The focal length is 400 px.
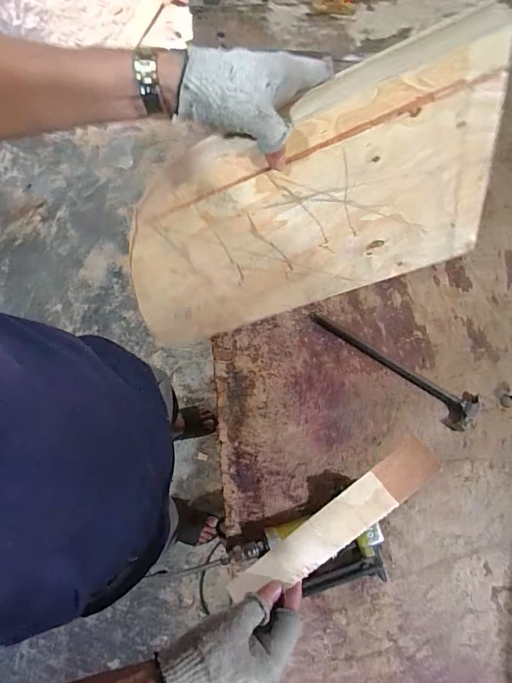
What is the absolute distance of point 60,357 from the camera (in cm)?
37.0

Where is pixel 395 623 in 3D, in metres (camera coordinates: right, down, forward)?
(0.196, 0.399, 0.542)

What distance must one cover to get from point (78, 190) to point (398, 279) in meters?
1.475

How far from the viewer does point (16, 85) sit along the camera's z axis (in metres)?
0.345

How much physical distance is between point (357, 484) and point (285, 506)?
224 mm

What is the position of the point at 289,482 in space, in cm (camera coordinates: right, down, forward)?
(5.2, 22.3, 61.0)

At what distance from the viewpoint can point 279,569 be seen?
0.409 meters

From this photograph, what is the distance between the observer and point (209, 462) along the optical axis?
51.51 inches

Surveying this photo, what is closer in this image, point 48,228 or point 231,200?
point 231,200

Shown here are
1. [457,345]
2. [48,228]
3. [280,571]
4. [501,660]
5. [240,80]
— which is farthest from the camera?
[48,228]

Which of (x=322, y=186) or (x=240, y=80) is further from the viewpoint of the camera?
(x=322, y=186)

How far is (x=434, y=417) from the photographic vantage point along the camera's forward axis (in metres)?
0.650

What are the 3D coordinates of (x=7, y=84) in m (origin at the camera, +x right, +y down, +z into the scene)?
(-0.213, -0.218, 0.344)

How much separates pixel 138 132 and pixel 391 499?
1812mm

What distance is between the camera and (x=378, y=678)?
517 mm

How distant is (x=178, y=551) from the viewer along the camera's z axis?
3.948ft

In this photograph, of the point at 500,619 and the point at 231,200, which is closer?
the point at 231,200

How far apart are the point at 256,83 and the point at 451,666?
29.07 inches

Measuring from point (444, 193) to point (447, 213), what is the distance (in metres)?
0.034

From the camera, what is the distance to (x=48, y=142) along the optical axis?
1.716 m

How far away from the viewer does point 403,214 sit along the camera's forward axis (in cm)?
49.5

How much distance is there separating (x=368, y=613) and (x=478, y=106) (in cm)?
62.6

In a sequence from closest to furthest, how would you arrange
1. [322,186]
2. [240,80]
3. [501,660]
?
1. [240,80]
2. [322,186]
3. [501,660]
